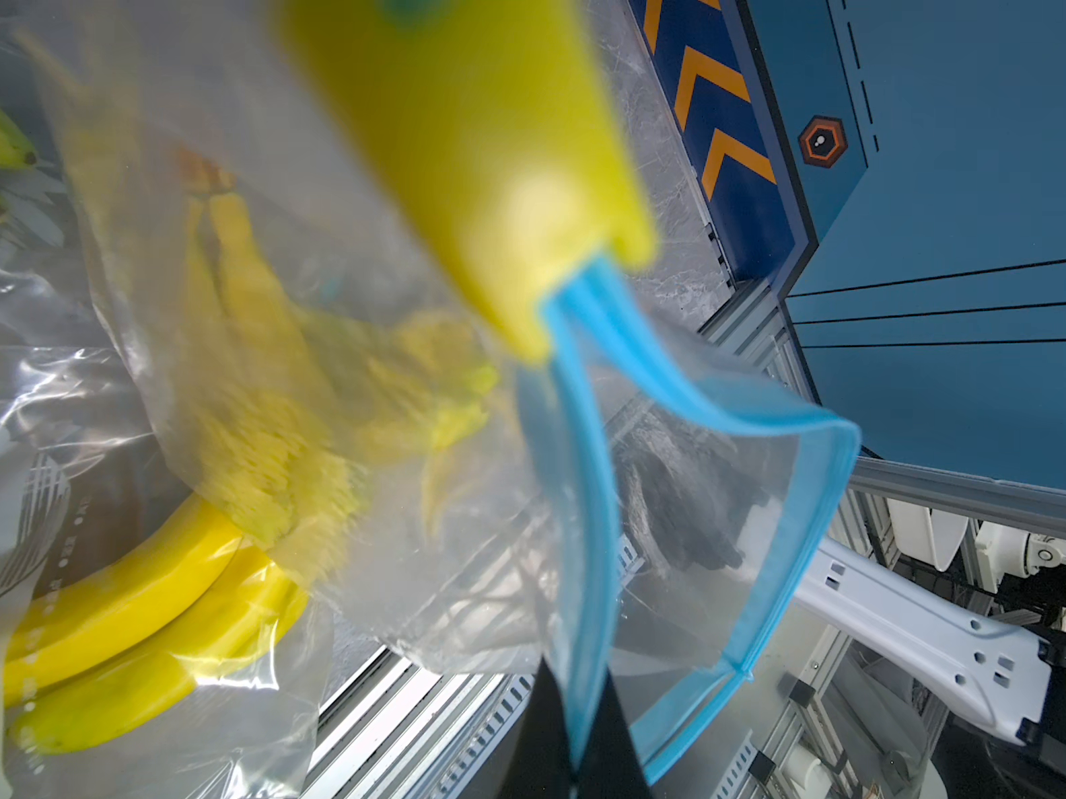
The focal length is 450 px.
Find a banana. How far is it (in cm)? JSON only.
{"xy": [75, 629], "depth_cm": 19.5}
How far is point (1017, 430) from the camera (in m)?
0.468
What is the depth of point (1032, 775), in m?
0.262
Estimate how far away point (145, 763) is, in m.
0.228
